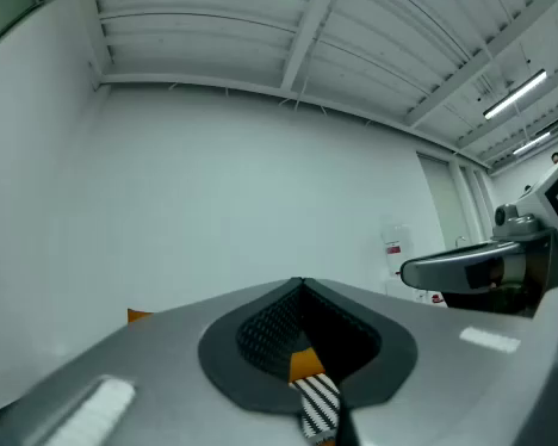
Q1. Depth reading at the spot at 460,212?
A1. It's 2.31 meters away.

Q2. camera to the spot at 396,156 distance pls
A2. It's 1.89 meters away.

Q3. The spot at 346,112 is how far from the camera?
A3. I'd estimate 1.83 meters.

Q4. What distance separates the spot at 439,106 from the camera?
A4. Roughly 1.41 meters.

